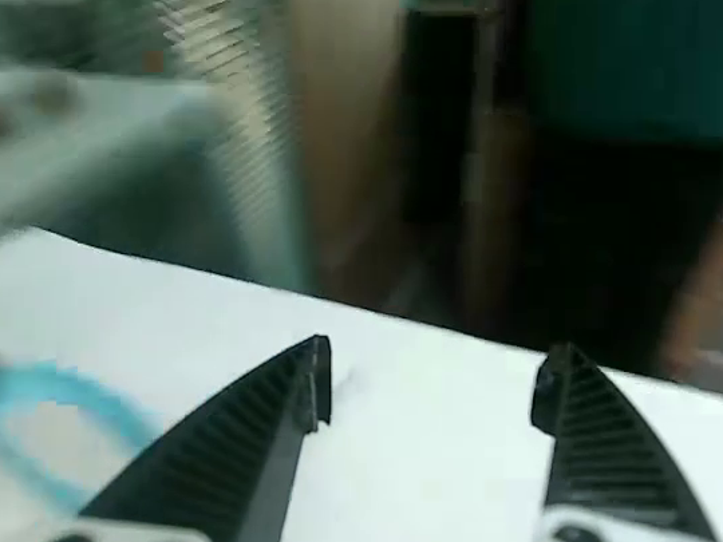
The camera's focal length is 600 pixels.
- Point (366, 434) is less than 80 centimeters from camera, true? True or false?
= True
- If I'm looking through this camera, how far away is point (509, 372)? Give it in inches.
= 19
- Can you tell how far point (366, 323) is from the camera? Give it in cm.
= 53
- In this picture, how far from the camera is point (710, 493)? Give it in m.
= 0.38
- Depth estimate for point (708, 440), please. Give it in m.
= 0.42
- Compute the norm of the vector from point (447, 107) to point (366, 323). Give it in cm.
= 133
